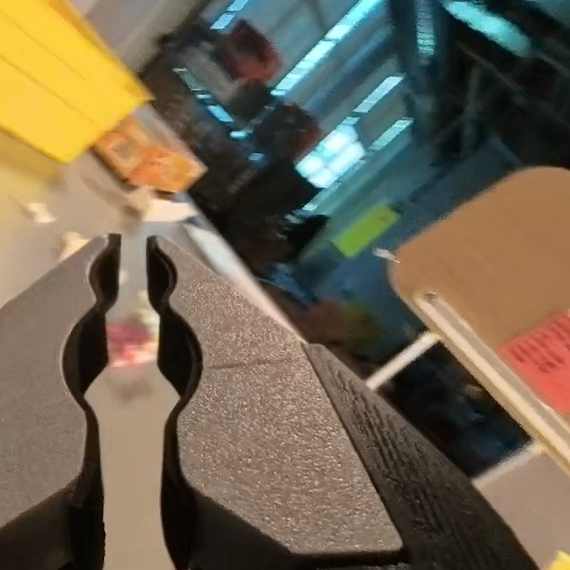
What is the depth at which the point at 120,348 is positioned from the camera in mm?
302

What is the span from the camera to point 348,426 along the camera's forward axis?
86mm

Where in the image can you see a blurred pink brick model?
(128,337)

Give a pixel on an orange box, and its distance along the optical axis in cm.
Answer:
(149,161), 64.3 cm

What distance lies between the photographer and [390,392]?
441.9cm

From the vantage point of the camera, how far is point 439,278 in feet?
2.29

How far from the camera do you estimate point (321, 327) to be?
3490mm

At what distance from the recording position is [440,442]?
454.0 centimetres

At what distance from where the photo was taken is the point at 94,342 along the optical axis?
0.324 feet
